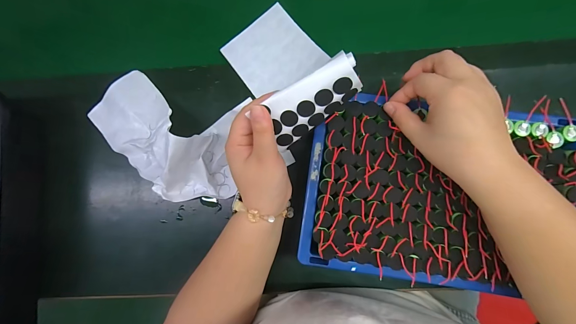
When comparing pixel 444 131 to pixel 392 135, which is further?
pixel 392 135

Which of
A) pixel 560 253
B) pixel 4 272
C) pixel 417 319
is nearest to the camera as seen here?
pixel 560 253

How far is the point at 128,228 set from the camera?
39.7 centimetres

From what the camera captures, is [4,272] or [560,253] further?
[4,272]

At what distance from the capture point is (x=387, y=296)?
1.160 ft

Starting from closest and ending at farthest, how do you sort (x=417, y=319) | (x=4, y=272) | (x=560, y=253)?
(x=560, y=253) → (x=417, y=319) → (x=4, y=272)

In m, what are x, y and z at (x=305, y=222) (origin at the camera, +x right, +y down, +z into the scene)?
(0.019, 0.071, 0.316)

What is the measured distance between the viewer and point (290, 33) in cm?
39.2

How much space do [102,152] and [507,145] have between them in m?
0.50

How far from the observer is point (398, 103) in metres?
0.29

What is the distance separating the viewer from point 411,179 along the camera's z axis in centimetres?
30.0

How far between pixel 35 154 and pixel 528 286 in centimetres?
60.6

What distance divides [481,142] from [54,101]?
1.827ft

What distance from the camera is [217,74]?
407 millimetres

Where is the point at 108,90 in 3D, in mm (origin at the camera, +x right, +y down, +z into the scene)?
(-267, -106, 403)

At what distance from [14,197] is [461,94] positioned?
0.53 m

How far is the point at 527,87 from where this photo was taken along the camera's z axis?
37.8cm

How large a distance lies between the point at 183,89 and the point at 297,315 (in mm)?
340

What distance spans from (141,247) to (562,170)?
0.53 metres

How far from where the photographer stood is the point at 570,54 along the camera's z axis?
1.229 ft

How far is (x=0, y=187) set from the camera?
34.0cm

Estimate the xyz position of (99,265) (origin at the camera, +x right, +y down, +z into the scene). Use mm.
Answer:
(-280, 153, 401)

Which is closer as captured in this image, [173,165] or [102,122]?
[173,165]
